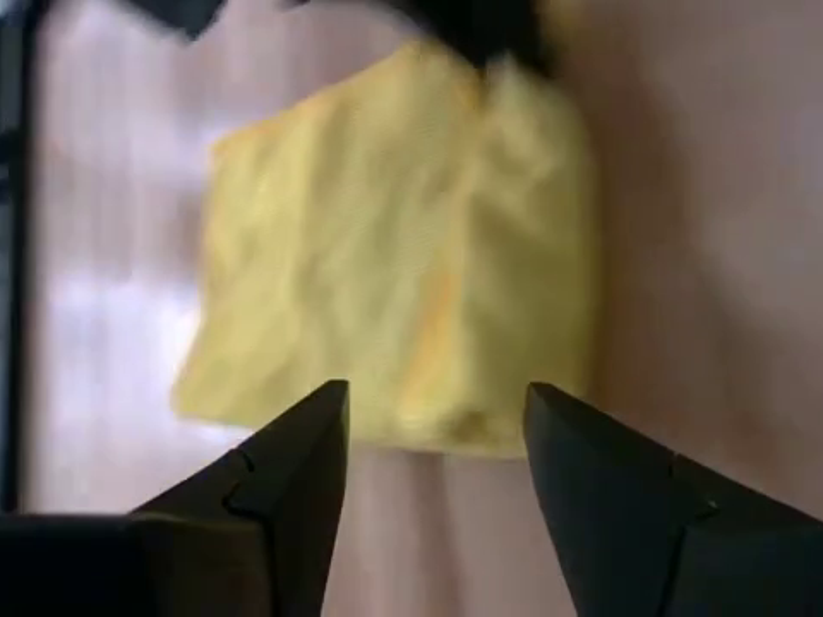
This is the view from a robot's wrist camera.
Q: how much further does the gripper need to advance to be level with the towel at (393, 257)
Roughly is fine.
A: It's 0.08 m.
Q: What's the left-right and up-down distance between where the gripper is pointing and the towel at (393, 257)? Roughly is fine.
A: Go 0.01 m to the left and 0.01 m up.
